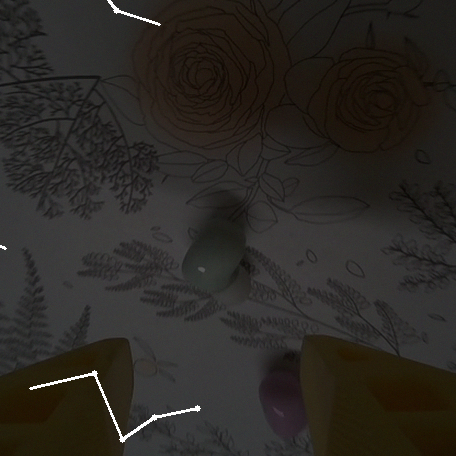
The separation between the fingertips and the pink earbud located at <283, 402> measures 2.1 inches.
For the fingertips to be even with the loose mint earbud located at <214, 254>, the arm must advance 1.1 inches.
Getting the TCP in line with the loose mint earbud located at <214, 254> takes 0.0 inches left and 0.3 inches up.
